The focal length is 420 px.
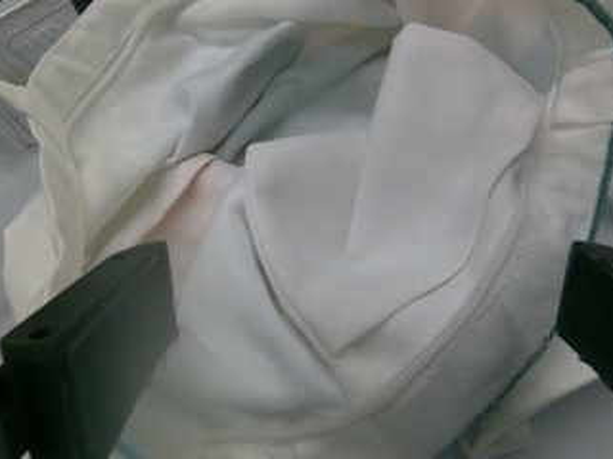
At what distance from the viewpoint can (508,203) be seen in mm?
139

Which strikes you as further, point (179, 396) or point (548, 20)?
point (548, 20)

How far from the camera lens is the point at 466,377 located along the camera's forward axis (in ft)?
0.362

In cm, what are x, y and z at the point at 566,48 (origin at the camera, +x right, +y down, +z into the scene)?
(11.2, -7.8, 17.3)

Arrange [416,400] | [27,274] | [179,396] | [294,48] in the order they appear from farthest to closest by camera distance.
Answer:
[294,48] → [27,274] → [179,396] → [416,400]

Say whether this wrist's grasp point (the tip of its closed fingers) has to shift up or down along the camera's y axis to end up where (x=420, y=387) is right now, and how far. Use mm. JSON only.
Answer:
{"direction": "down", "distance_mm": 32}

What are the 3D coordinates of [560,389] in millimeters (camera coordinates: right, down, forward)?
(80, 50, 126)

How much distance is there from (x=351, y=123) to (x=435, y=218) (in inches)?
4.45

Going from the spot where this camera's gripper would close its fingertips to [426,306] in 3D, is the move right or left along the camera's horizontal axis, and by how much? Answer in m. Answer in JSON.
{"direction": "right", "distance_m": 0.021}

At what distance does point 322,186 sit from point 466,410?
0.318ft

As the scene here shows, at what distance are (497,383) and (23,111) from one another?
21.7cm

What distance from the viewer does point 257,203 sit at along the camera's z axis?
0.502 feet

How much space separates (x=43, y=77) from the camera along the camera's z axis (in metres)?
0.227

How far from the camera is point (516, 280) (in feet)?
0.397

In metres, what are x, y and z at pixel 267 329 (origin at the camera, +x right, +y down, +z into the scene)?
(-0.011, 0.029, 0.121)

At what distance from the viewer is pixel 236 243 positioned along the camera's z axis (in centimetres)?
14.3

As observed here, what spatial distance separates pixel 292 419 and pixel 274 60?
19.5 centimetres

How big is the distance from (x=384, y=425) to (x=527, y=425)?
0.068m

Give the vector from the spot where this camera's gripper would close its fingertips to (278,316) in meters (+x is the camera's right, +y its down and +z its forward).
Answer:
(-0.022, 0.017, 0.010)

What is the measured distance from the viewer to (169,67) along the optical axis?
9.92 inches

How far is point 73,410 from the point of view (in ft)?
0.206

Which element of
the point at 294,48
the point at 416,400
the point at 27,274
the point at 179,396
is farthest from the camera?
the point at 294,48

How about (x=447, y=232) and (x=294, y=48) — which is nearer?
(x=447, y=232)

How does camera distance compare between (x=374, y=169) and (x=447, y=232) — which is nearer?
(x=447, y=232)

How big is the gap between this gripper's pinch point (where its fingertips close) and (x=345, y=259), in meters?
0.046

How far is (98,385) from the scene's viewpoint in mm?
69

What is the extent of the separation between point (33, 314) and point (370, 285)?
0.089 m
